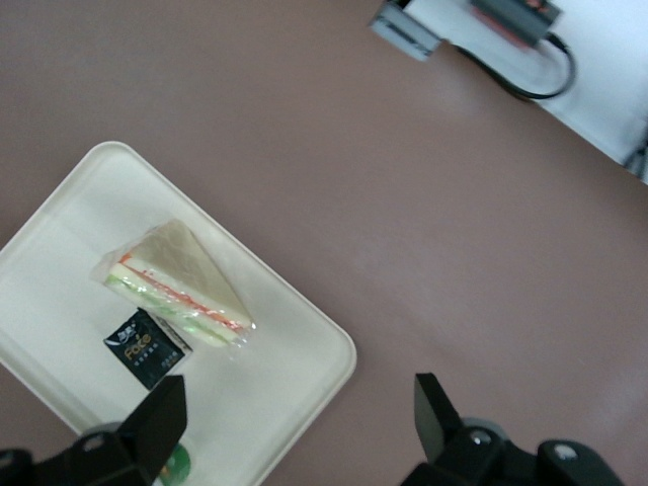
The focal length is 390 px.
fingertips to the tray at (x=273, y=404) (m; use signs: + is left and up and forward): [0.050, -0.152, 0.245]
